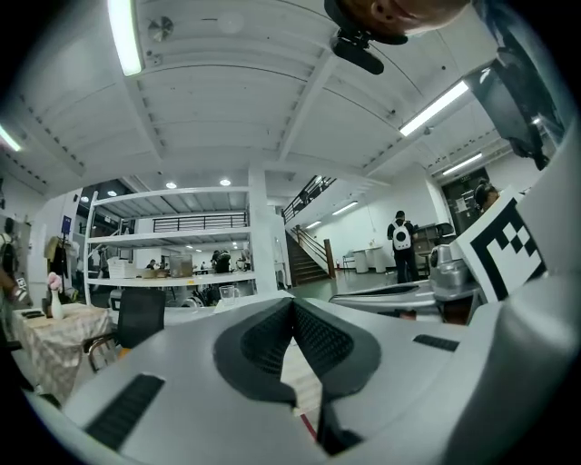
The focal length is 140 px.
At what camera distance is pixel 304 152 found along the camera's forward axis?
2182mm

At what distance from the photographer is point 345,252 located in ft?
15.98

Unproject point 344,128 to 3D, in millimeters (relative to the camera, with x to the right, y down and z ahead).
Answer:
(816, -1584, 1709)

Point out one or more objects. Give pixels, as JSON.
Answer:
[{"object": "clear cup", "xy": [223, 293]}]

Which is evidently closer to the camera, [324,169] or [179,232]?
[179,232]

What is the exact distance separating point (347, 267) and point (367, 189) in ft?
9.25

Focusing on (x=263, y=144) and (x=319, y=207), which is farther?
(x=319, y=207)

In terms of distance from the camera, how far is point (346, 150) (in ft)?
7.21

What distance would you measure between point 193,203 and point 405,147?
11.260ft

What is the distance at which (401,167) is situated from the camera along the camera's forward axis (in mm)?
2756

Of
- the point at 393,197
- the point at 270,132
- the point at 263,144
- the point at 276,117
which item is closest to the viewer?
the point at 276,117

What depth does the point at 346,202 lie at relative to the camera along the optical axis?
458.3 cm

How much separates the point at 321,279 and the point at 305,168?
3175 mm

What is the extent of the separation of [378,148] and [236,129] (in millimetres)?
2503

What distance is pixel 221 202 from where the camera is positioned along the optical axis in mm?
1463

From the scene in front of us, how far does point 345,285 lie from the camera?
2.93m

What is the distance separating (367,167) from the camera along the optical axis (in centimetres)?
270.0

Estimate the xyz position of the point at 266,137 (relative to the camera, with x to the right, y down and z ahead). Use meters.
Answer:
(-0.357, -1.402, 1.766)
